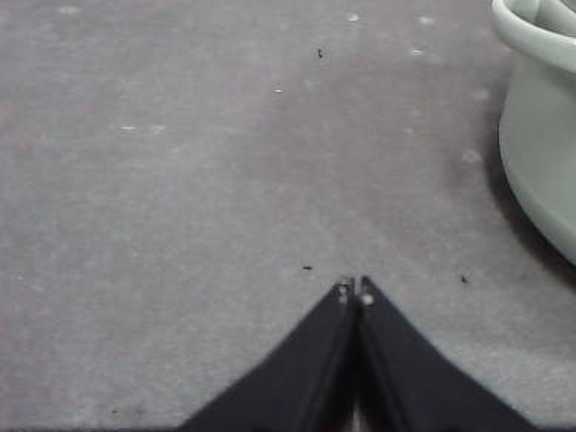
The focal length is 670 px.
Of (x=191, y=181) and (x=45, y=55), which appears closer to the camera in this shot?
(x=191, y=181)

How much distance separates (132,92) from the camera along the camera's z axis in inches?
18.05

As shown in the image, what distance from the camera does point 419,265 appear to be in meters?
0.317

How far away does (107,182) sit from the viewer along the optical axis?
372mm

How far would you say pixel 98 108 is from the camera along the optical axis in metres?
0.439

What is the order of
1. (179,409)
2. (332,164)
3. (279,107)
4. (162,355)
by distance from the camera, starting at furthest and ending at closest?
(279,107) > (332,164) > (162,355) > (179,409)

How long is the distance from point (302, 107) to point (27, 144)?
6.56 inches

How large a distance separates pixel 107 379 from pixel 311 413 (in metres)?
0.200

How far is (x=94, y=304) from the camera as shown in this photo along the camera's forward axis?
0.300 metres

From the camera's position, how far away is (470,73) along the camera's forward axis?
0.488 metres

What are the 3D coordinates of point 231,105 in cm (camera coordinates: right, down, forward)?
(-3.7, -7.3, 44.5)

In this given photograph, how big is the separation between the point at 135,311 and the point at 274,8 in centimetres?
37.8

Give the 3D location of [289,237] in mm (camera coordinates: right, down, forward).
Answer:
(1, 11, 336)

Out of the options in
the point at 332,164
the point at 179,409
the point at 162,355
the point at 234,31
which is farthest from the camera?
the point at 234,31

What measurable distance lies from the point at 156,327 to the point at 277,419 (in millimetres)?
213

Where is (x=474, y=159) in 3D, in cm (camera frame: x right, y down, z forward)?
(11.1, -3.4, 39.2)

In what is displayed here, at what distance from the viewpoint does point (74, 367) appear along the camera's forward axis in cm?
27.3

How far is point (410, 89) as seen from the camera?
46.7 cm

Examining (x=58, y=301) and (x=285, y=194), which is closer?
(x=58, y=301)

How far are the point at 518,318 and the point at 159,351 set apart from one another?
0.495 ft

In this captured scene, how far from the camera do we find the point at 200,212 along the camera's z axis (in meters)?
0.351

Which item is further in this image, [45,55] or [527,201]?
[45,55]

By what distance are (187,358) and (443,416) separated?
8.06 inches
